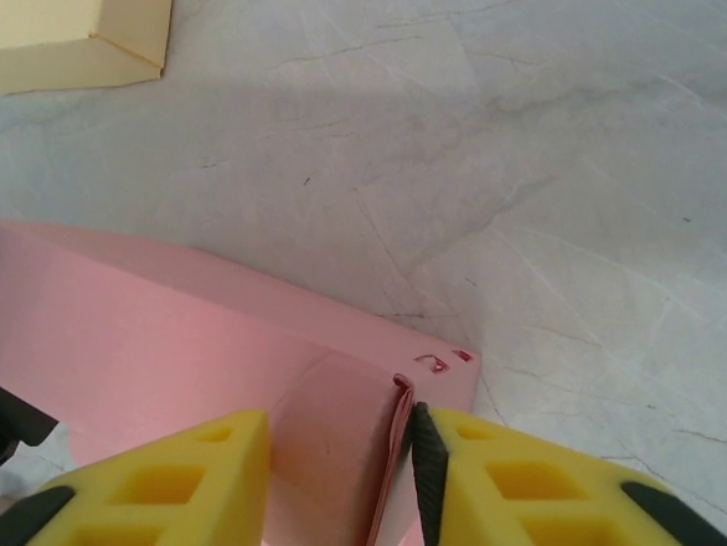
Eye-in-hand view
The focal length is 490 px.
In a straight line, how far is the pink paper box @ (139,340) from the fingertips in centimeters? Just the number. 5.5
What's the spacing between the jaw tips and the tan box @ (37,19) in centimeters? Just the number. 25.5
